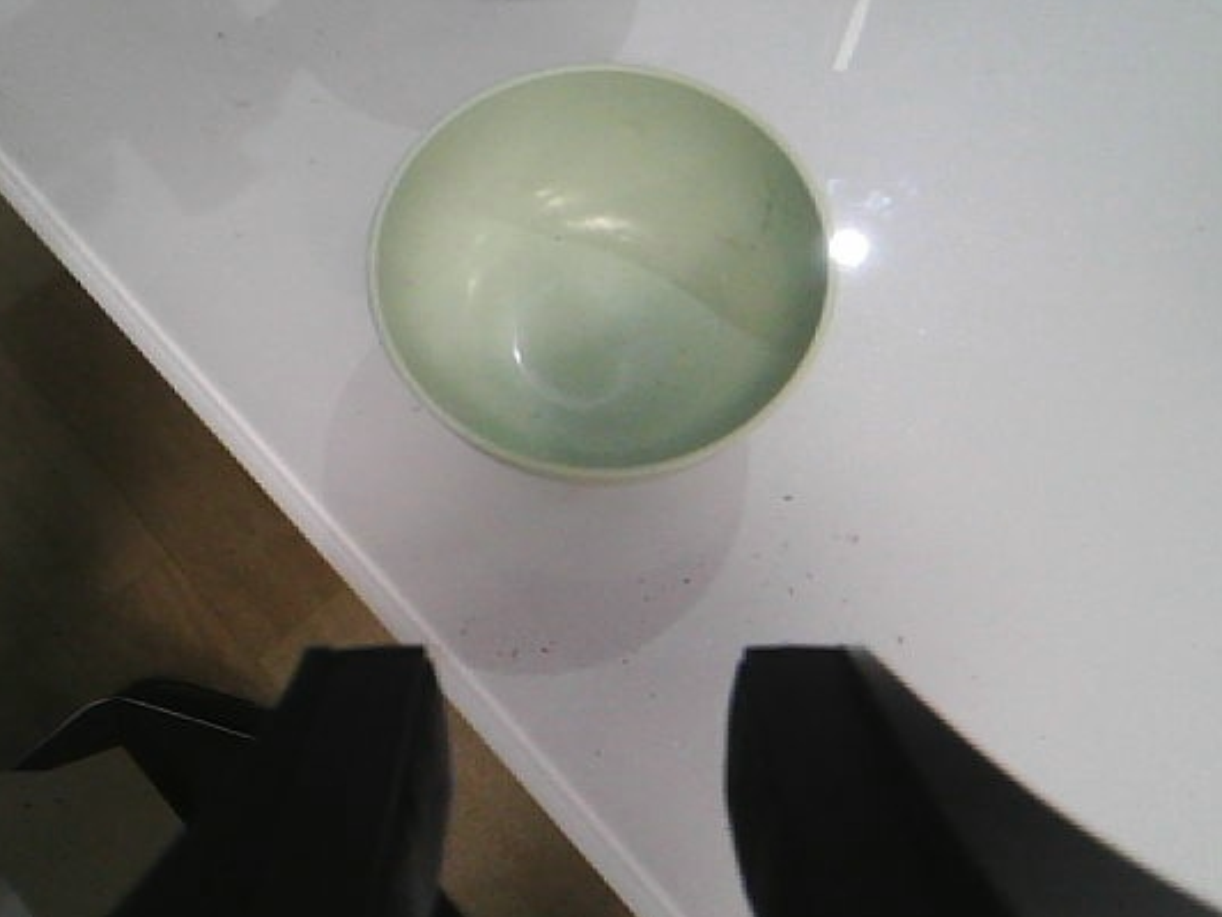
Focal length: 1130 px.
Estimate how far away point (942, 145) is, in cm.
40.8
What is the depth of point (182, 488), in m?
1.234
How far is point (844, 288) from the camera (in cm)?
38.6
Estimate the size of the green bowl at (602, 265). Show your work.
True span ≈ 12.9 cm
Edges: (370, 272), (830, 272)
Apparent span = 830 - 370 = 460 px
